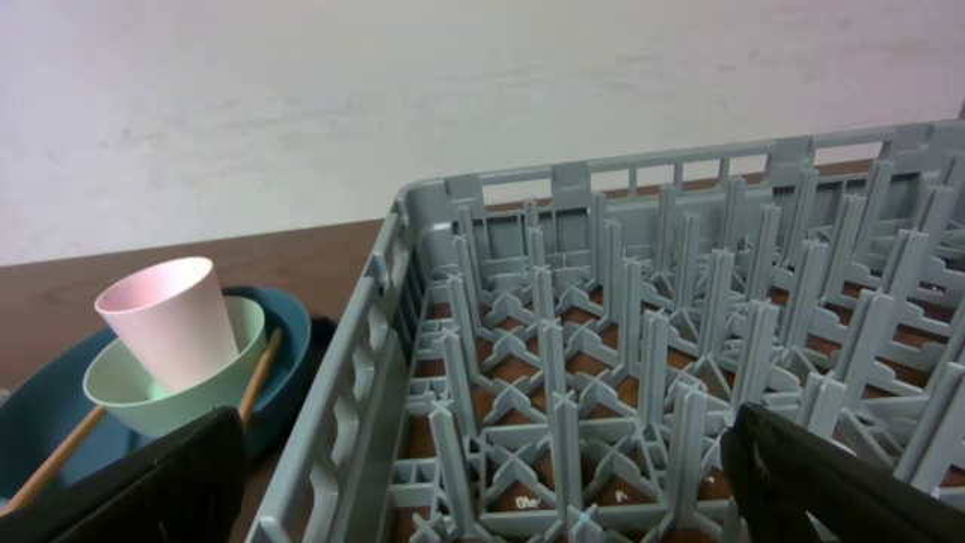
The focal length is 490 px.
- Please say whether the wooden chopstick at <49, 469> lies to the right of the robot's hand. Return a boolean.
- False
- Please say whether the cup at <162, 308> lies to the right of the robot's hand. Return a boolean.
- False
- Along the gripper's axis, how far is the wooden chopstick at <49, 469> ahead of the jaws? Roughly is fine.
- 120 mm.
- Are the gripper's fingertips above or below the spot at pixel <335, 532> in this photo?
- Above.
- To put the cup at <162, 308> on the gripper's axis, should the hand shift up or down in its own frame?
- Down.
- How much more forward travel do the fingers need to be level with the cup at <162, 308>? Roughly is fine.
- 200 mm.
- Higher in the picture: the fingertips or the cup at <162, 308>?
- The cup at <162, 308>.
